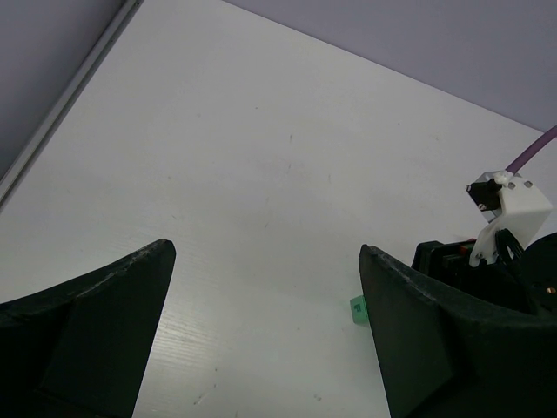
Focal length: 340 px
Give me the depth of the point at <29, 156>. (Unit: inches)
I'd say 16.2 in.

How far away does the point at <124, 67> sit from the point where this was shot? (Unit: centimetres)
Estimated at 50.1 cm.

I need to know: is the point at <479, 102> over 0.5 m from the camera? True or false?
True.

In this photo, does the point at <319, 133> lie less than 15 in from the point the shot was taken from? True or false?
False.

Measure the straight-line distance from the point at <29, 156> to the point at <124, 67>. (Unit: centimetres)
Estimated: 18.7 cm.

